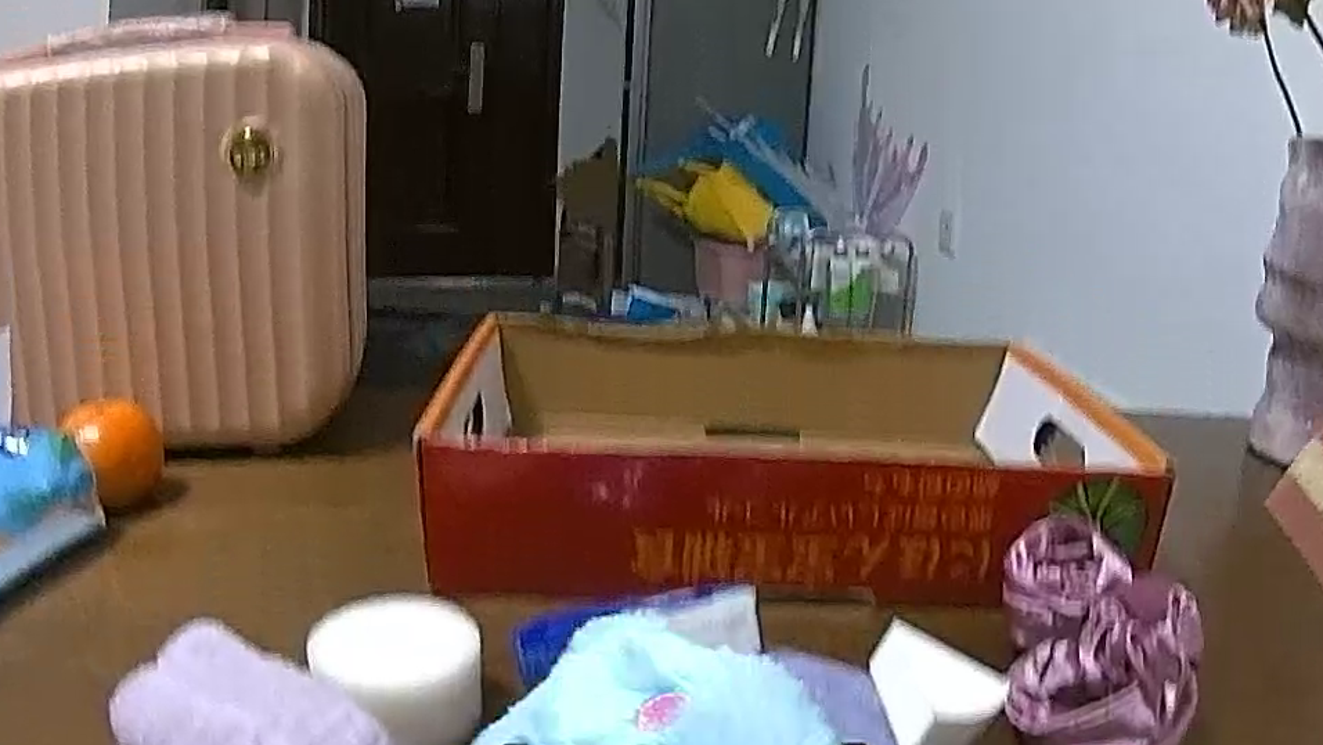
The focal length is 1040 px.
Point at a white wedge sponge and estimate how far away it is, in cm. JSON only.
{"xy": [937, 699], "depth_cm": 30.5}
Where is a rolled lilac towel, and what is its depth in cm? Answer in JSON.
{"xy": [252, 741], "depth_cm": 25.6}
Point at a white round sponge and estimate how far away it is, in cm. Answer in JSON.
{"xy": [397, 665], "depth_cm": 32.1}
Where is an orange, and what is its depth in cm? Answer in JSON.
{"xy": [116, 453], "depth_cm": 47.1}
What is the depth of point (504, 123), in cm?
450.9
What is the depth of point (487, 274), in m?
4.80
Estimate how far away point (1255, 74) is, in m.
0.99
